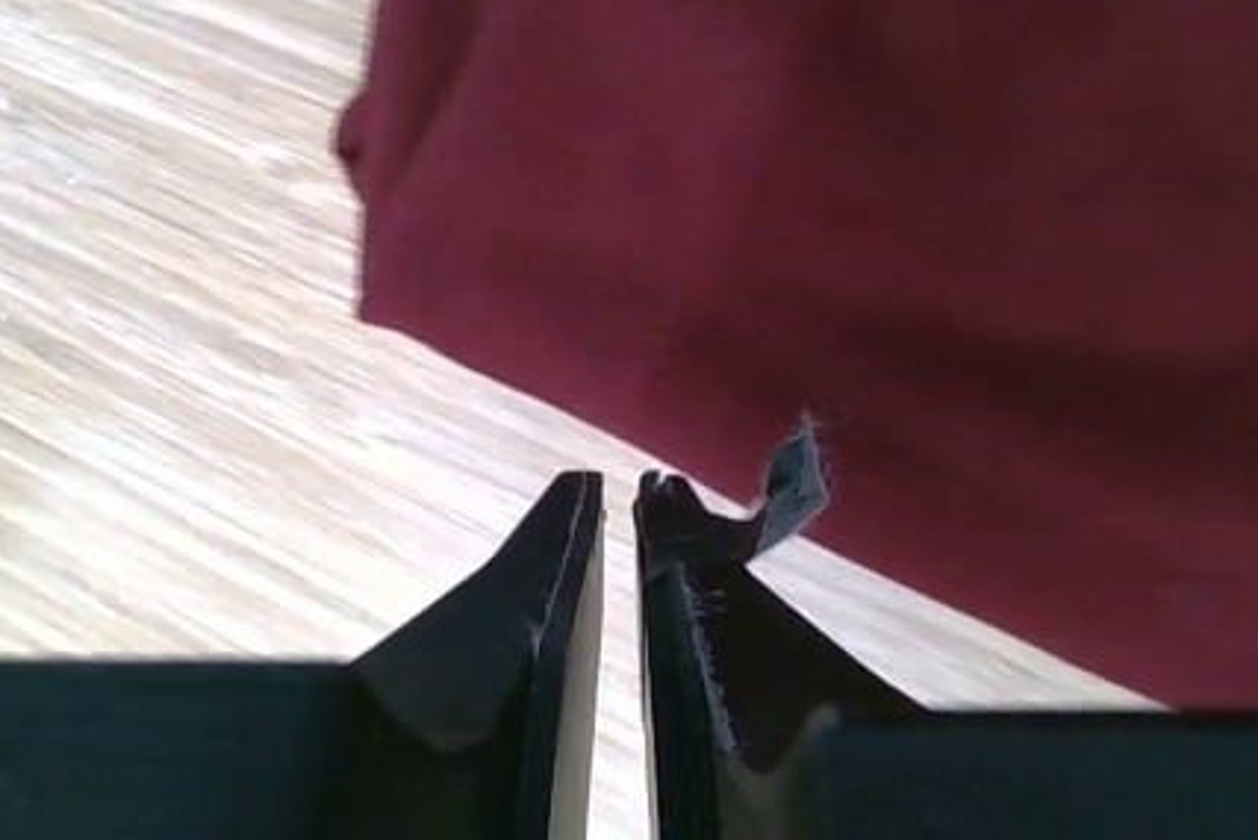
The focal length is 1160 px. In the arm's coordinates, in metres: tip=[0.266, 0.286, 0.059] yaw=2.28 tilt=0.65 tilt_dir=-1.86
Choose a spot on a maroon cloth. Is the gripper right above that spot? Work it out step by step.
Maroon cloth: pixel (1029, 72)
Spot straight below the gripper: (708, 411)
Gap right in the picture ~ 0.043 m
Gap up in the picture ~ 0.053 m
Picture right, in the arm's axes = (cos(yaw), sin(yaw)) = (cos(2.28), sin(2.28)) = (-0.651, 0.759)
Picture up, in the arm's axes = (-sin(yaw), cos(yaw)) = (-0.759, -0.651)
Move = gap right * picture right + gap up * picture up = 0.043 * (-0.651, 0.759) + 0.053 * (-0.759, -0.651) = (-0.068, -0.002) m
Goal = tip + move = (0.266, 0.286) + (-0.068, -0.002) = (0.198, 0.284) m
Distance to move = sqrt((-0.068)**2 + (-0.002)**2) = 0.068 m
Lined up (within 0.02 m)? 0.068 >= 0.02, so no
